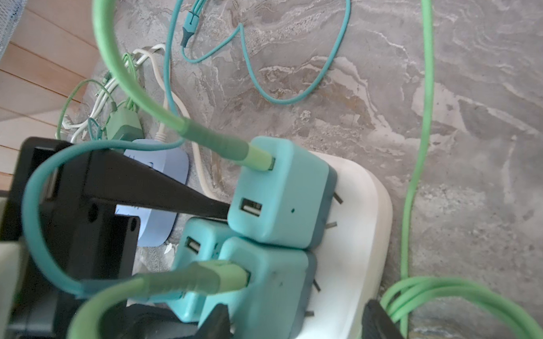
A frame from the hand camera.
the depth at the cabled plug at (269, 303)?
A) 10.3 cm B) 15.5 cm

A)

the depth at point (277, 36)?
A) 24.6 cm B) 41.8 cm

A)

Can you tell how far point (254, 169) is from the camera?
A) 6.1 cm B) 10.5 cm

B)

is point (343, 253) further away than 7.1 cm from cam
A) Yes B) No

A)

